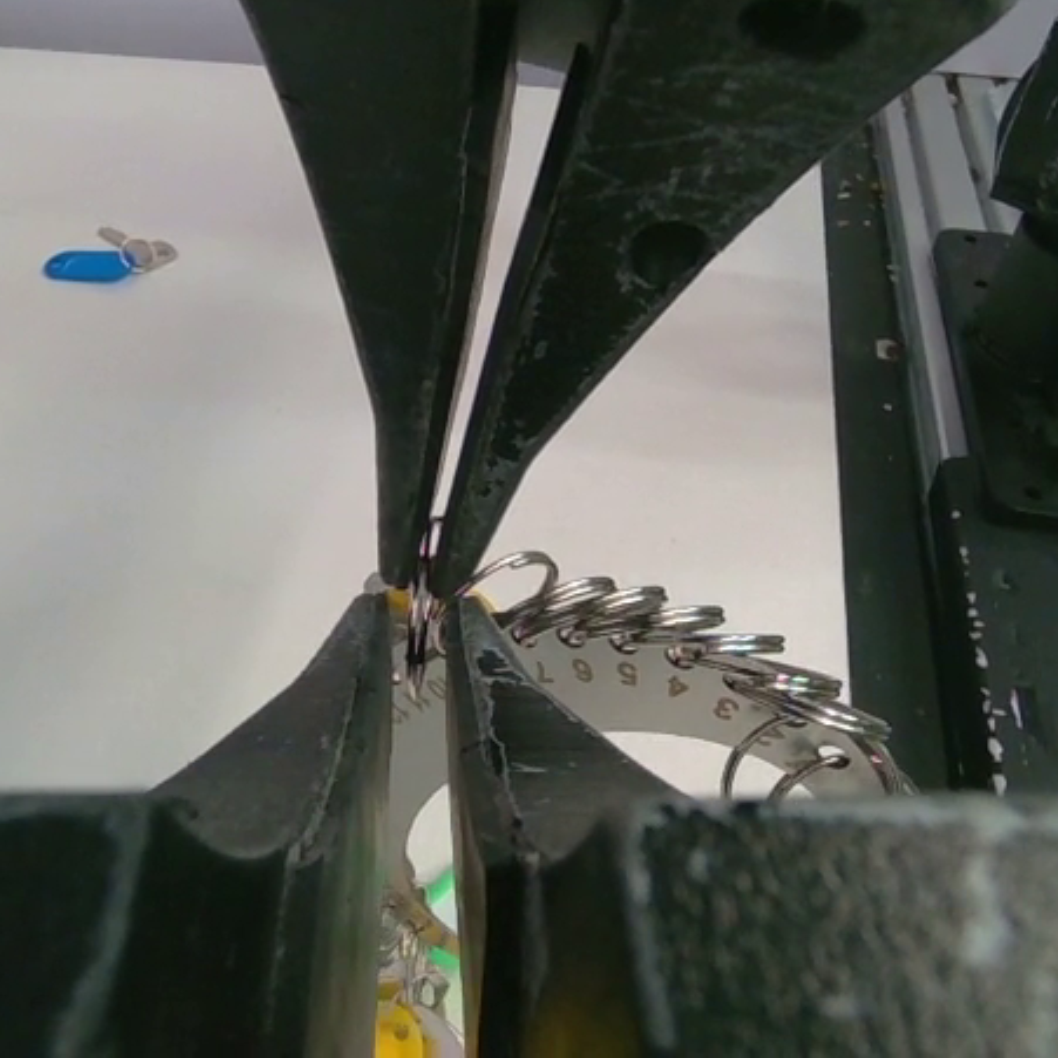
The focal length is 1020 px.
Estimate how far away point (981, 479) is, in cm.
38.2
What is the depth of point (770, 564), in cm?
36.6
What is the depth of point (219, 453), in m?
0.412
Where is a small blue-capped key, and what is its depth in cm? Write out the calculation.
Position in the image: (95, 266)
Endpoints: (45, 266), (134, 266)
Span in the image = 134 − 45 = 89 px
Physical span ≈ 4.5 cm
Distance from the camera = focal length × physical span / span in the image = 1020 × 4.5 / 89 = 51.6 cm
